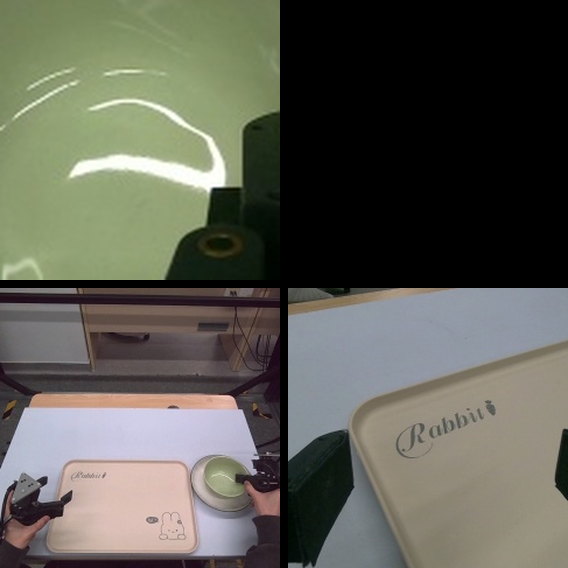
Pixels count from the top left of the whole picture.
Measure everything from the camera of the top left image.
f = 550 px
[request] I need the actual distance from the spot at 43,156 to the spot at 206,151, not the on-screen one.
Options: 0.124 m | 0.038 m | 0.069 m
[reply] 0.038 m
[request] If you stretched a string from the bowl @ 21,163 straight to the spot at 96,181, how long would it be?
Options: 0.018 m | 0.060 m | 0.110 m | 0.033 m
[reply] 0.018 m
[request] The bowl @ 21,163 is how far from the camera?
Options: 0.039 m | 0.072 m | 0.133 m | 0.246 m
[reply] 0.133 m
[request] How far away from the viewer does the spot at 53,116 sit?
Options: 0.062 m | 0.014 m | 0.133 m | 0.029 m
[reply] 0.133 m
